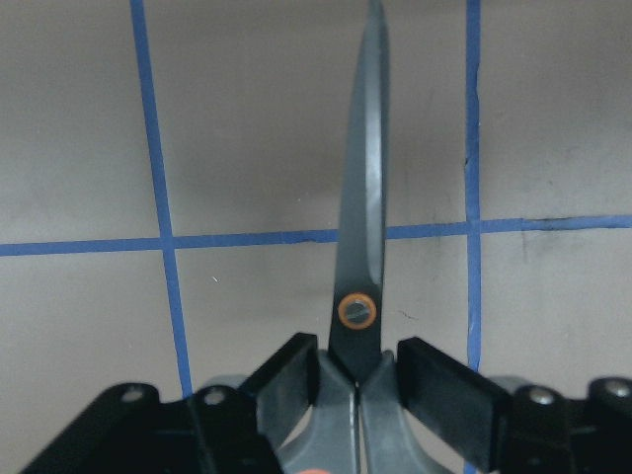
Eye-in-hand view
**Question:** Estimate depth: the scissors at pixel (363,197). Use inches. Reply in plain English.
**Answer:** The camera is separated from the scissors at pixel (363,197) by 5 inches.

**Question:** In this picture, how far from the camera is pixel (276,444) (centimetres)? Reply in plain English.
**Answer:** The distance between the lens and pixel (276,444) is 12 centimetres.

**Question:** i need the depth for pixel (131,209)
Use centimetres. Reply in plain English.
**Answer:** Along the camera's viewing axis, pixel (131,209) is 35 centimetres out.

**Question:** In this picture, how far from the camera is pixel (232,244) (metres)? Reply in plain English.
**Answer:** Looking through the camera, pixel (232,244) is about 0.35 metres away.

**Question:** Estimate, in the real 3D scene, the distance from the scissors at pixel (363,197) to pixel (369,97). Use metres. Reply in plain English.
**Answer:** The vector from the scissors at pixel (363,197) to pixel (369,97) has a length of 0.03 metres.

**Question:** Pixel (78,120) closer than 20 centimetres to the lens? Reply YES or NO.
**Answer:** NO

